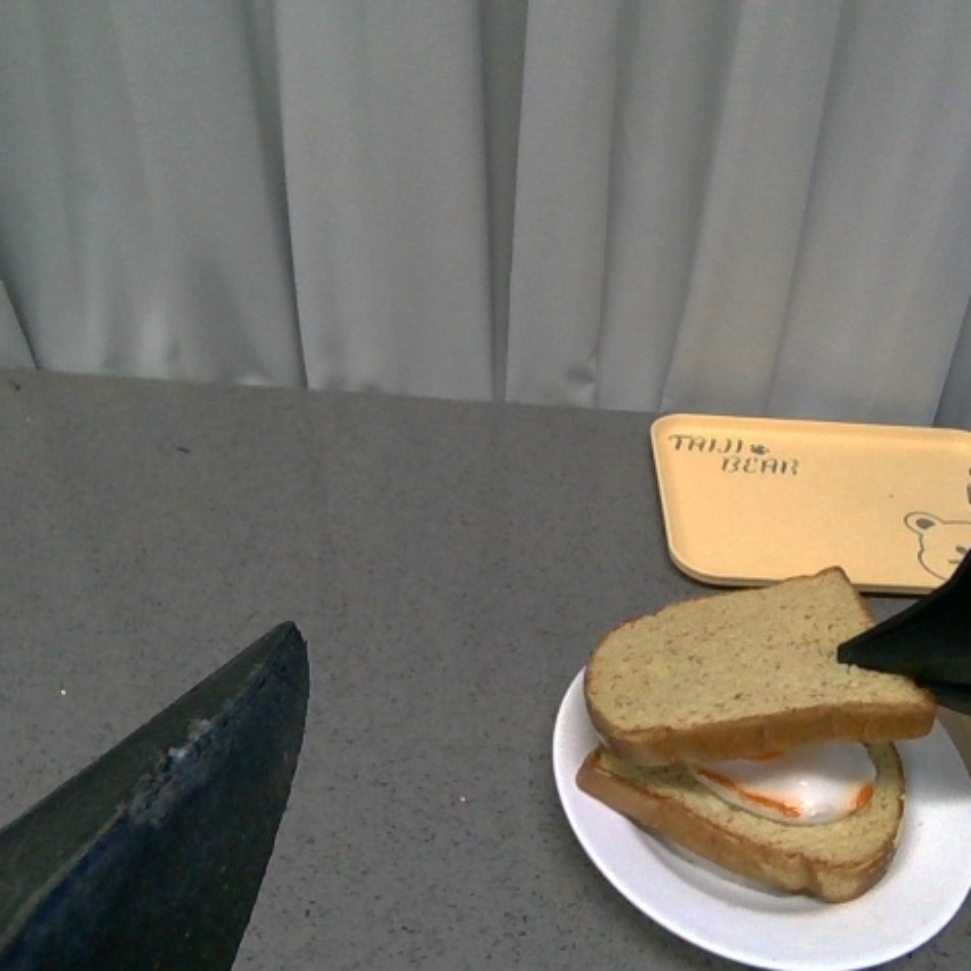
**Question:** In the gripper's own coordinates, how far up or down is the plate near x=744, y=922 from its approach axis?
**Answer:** down by 24.2 centimetres

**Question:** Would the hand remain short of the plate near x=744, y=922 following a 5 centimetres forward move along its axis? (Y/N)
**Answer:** Y

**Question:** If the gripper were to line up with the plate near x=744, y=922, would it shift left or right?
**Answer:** right

